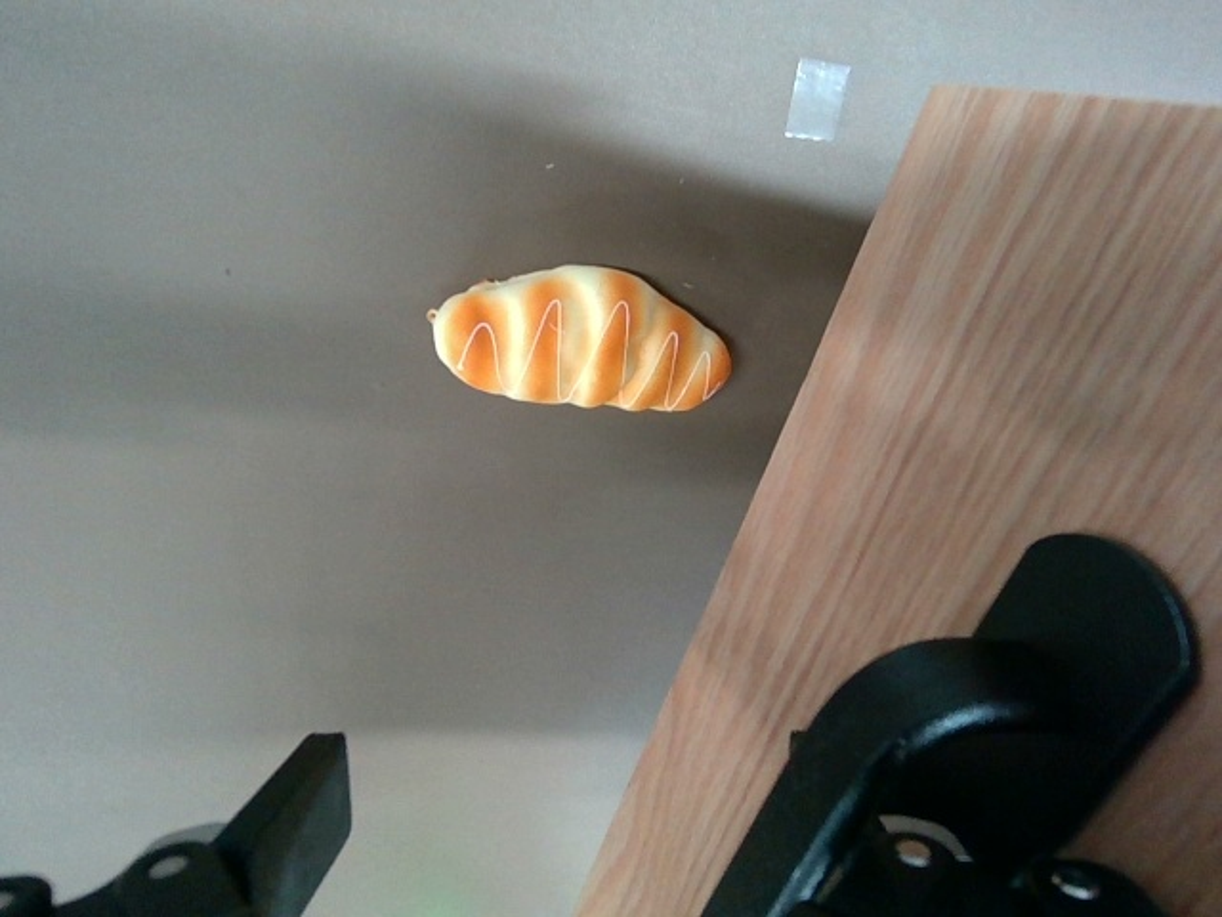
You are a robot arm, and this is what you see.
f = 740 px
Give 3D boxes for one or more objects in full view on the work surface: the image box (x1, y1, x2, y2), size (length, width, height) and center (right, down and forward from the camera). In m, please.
toy bread: [428, 266, 731, 411], [0.130, 0.055, 0.038], [-0.009, -0.055, 0.324] m

